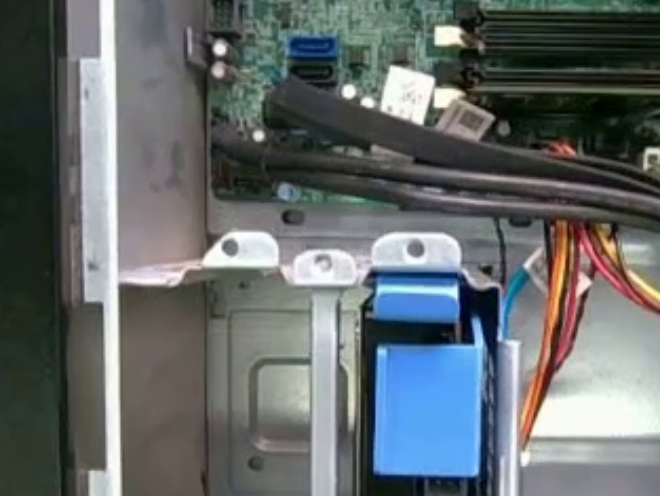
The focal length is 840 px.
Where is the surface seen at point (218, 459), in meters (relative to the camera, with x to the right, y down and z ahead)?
(-0.043, 0.082, 0.322)

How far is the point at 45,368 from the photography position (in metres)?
0.153

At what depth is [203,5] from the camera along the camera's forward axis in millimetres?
305

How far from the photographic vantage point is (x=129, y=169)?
9.24 inches

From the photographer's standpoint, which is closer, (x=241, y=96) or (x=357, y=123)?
(x=357, y=123)

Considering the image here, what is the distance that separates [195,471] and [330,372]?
15.1 centimetres

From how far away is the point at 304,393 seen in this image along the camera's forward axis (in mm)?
320

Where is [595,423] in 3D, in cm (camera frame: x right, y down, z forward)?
(10.2, 6.7, 30.9)

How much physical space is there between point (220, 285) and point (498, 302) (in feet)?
0.559

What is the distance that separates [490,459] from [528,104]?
0.464 ft

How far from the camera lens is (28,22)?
6.02 inches

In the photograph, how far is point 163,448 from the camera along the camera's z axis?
0.868 ft

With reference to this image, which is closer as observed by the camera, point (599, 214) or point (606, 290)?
point (599, 214)

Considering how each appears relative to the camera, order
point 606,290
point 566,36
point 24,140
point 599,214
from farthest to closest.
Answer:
1. point 606,290
2. point 566,36
3. point 599,214
4. point 24,140

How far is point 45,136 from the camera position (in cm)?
15.3

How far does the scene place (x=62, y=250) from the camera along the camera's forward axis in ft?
0.505

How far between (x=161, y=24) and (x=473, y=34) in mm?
102

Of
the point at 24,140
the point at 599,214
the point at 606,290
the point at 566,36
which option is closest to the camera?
the point at 24,140

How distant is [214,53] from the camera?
300 millimetres

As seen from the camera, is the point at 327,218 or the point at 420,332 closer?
the point at 420,332

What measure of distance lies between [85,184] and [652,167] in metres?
0.184

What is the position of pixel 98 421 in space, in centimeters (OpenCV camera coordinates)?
(-4.3, 3.3, 15.9)

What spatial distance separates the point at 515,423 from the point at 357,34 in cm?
17.5
